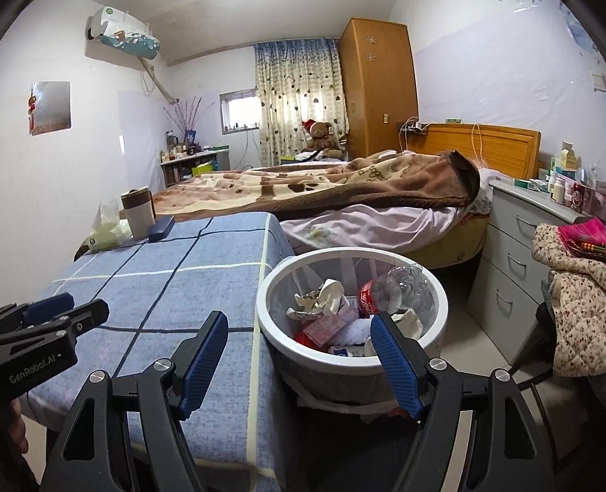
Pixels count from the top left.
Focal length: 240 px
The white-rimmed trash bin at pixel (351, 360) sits 193 mm from the camera.
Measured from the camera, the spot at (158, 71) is 1928 mm away.
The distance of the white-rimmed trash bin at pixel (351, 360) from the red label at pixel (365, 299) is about 153 mm.
